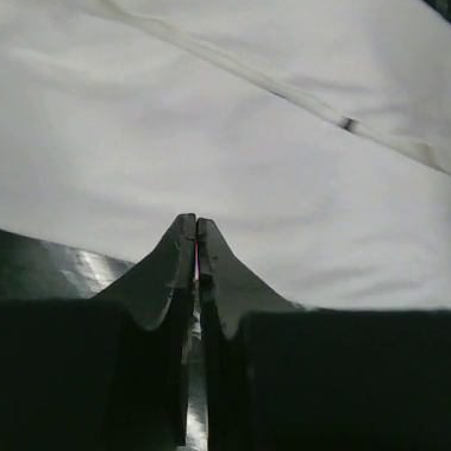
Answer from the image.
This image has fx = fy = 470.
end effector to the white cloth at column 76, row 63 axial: 11 centimetres
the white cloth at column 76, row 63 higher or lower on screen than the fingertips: higher
